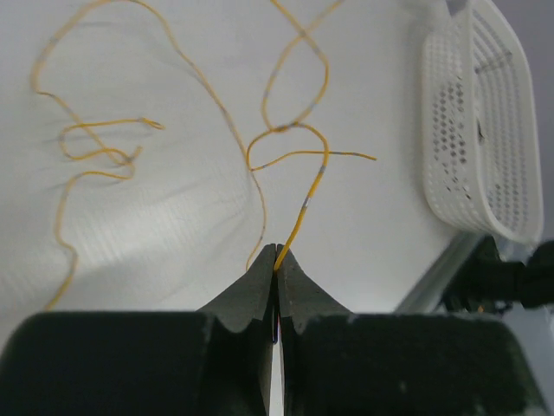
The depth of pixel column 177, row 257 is 24.8 centimetres.
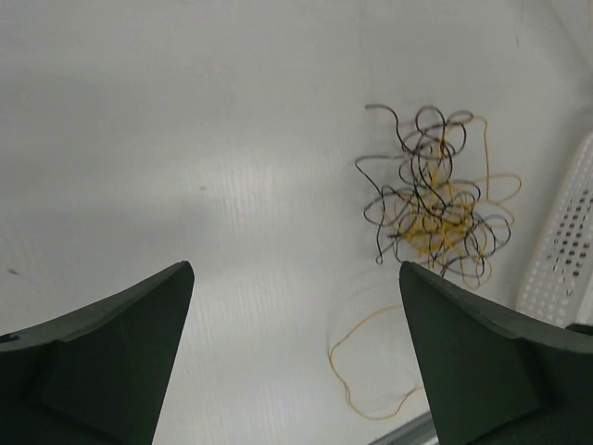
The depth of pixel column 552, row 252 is 43.9 centimetres.
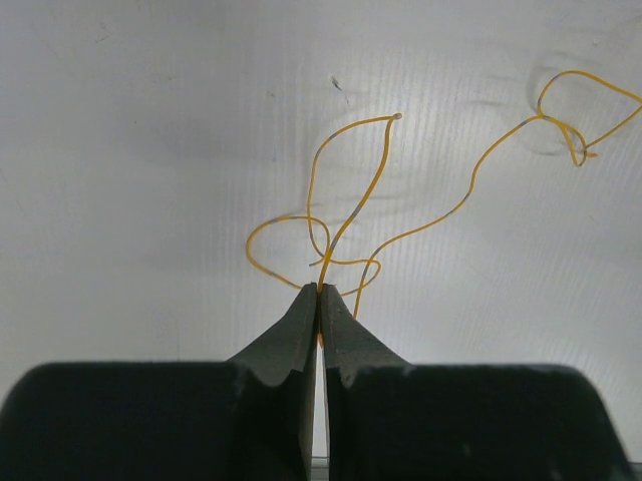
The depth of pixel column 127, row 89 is 19.3 centimetres.
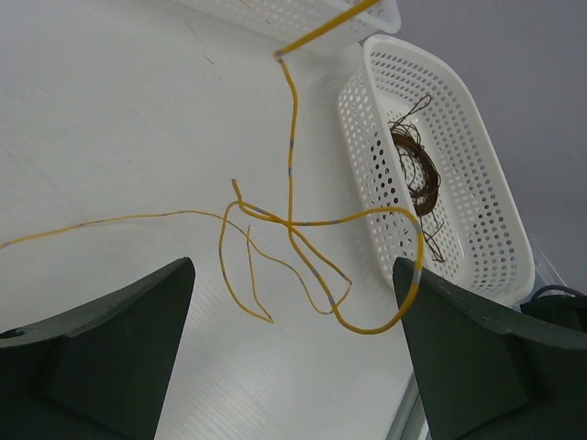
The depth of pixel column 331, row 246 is 39.9 centimetres.
